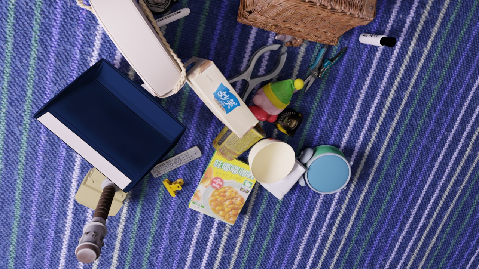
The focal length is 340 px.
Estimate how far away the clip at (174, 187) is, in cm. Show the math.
Edges: (162, 182), (183, 182)
True span ~ 5.5 cm
Span in the image = 183 - 162 = 21 px
Depth = focal length * true span / span in the image = 340 * 5.5 / 21 = 89.0 cm
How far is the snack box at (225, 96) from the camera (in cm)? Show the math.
Edges: (189, 59), (248, 131)
True span ~ 19.9 cm
Span in the image = sqrt((248 - 189)**2 + (131 - 59)**2) = 93 px
Depth = focal length * true span / span in the image = 340 * 19.9 / 93 = 72.8 cm
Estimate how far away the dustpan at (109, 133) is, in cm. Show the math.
Edges: (68, 85), (159, 161)
True span ~ 25.2 cm
Span in the image = sqrt((159 - 68)**2 + (161 - 85)**2) = 119 px
Depth = focal length * true span / span in the image = 340 * 25.2 / 119 = 72.0 cm
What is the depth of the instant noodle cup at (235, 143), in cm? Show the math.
Edges: (218, 152), (259, 123)
True span ~ 12.1 cm
Span in the image = sqrt((259 - 218)**2 + (152 - 123)**2) = 50 px
Depth = focal length * true span / span in the image = 340 * 12.1 / 50 = 82.3 cm
